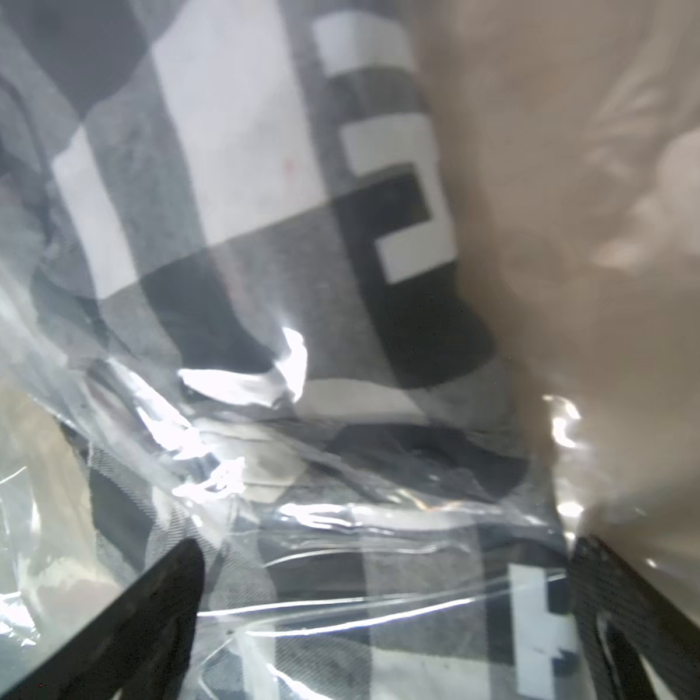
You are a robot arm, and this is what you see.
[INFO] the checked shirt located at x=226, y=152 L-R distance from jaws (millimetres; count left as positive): +28
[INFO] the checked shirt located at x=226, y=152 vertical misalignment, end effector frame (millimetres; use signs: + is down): -86
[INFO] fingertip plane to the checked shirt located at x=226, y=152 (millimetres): 10
